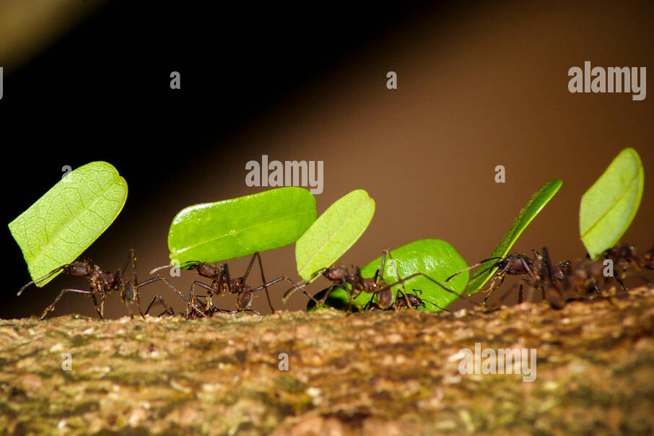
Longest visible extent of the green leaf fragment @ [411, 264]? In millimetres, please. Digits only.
16
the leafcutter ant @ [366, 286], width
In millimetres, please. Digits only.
7
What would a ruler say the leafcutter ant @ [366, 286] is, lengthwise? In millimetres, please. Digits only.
20
